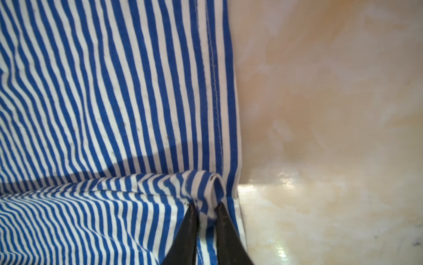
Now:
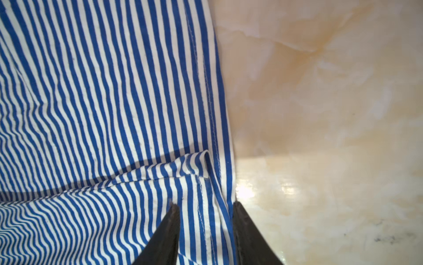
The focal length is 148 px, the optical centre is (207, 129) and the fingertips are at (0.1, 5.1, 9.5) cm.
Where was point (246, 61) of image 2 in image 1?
[265, 9]
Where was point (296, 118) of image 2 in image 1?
[327, 89]
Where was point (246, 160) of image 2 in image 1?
[257, 145]
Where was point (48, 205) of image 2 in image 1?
[19, 203]
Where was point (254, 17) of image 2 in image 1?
out of view
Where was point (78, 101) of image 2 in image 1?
[45, 68]
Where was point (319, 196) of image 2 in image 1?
[349, 191]
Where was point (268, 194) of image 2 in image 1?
[282, 187]
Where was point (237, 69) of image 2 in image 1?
[251, 19]
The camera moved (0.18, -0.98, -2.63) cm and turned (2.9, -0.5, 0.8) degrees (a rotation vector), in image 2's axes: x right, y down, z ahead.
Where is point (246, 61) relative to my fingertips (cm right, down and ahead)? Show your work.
In image 1: (265, 9)
Lens distortion: small
Without the rotation = (265, 9) rotated by (-2.9, 0.5, -0.8) degrees = (263, 20)
Shift in y = 20 - 61 = -41 px
Pixels from centre = 20 - 129 = -109 px
Depth = (focal length * move down - pixels from centre * move ahead) / shift = (148 * (-0.98) - (-109) * (-2.63)) / (-41) = (-145.04 - 286.67) / (-41) = -431.71 / (-41) = 10.5 cm
Right of the camera ~ 2.8 cm
Down from the camera ~ -4.4 cm
From the fingertips = (right, down, depth) - fingertips = (2.8, -4.4, 10.5) - (0.1, 5.1, 9.5) = (2.7, -9.5, 1.0) cm
Between the fingers? no
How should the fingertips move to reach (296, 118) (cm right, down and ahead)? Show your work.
In image 1: (327, 89)
Lens distortion: small
Without the rotation = (327, 89) rotated by (-2.9, 0.5, -0.8) degrees = (327, 95)
Shift in x = 327 - 296 = 31 px
Pixels from centre = 327 - 207 = 120 px
Depth = (focal length * move right - pixels from centre * move ahead) / shift = (148 * 0.18 - 120 * (-2.63)) / 31 = (26.64 - (-315.6)) / 31 = 342.24 / 31 = 11.0 cm
Right of the camera = (x - centre x) * depth / focal length = (296 - 207) * 11.0 / 148 = 6.6 cm
Down from the camera = (y - centre y) * depth / focal length = (118 - 129) * 11.0 / 148 = -0.8 cm
From the fingertips = (right, down, depth) - fingertips = (6.6, -0.8, 11.0) - (0.1, 5.1, 9.5) = (6.5, -5.9, 1.5) cm
Between the fingers? no
